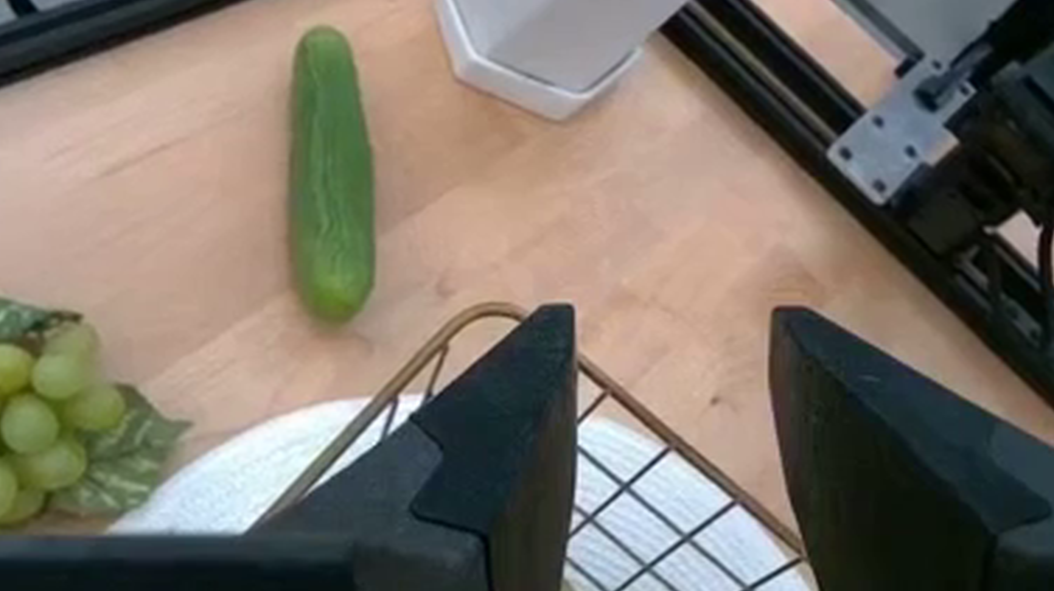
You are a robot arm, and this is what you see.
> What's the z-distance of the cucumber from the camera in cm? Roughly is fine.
43
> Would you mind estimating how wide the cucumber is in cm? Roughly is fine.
4
